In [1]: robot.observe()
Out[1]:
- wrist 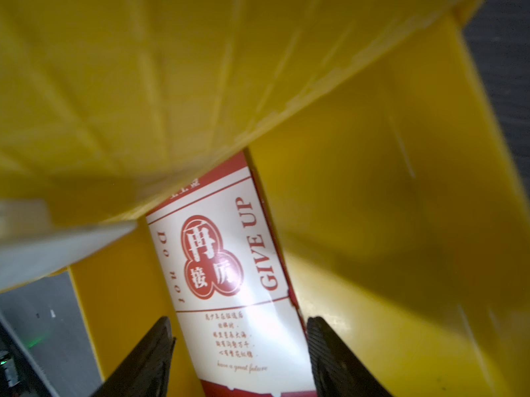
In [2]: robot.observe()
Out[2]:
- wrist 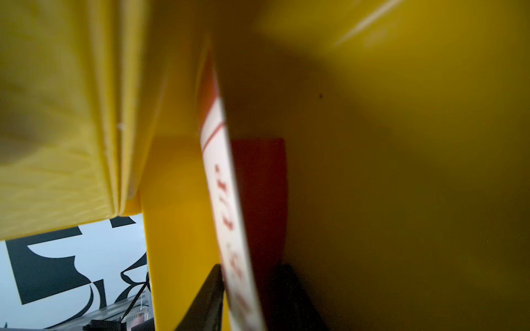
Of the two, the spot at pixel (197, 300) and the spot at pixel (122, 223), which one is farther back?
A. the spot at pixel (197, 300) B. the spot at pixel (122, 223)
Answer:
B
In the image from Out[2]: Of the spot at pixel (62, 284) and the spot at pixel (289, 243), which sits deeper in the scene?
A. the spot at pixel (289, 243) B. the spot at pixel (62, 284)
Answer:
B
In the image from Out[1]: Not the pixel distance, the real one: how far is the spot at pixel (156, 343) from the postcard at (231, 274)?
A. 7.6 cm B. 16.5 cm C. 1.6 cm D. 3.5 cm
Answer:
A
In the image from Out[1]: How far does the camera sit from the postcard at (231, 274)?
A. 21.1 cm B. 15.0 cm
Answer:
B
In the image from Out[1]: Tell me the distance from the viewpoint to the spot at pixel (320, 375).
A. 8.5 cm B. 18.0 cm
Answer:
A
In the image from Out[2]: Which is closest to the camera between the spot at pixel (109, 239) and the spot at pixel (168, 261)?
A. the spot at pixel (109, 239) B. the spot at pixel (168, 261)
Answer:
B
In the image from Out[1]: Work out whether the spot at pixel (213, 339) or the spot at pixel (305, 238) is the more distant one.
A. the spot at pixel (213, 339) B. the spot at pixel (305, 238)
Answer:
A
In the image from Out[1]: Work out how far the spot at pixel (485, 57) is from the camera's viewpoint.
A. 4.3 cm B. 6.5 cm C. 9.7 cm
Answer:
C
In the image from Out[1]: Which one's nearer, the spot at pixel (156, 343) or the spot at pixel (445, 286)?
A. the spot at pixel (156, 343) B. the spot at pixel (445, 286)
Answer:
A
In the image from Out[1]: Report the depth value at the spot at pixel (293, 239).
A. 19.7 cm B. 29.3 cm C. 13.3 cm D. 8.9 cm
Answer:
C
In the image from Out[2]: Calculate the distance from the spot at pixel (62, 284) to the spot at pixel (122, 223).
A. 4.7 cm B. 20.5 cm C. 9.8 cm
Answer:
B
